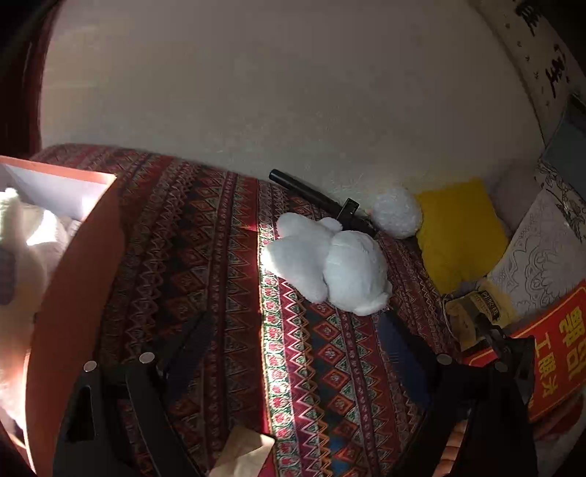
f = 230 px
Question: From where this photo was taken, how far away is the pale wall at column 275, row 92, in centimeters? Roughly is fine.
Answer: 41

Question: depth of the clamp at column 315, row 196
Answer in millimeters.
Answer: 521

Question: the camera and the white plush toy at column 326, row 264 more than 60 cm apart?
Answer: No.

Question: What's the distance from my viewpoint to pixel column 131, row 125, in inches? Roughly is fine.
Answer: 15

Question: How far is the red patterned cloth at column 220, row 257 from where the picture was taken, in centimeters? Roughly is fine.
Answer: 33

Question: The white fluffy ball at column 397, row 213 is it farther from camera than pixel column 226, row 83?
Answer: Yes.

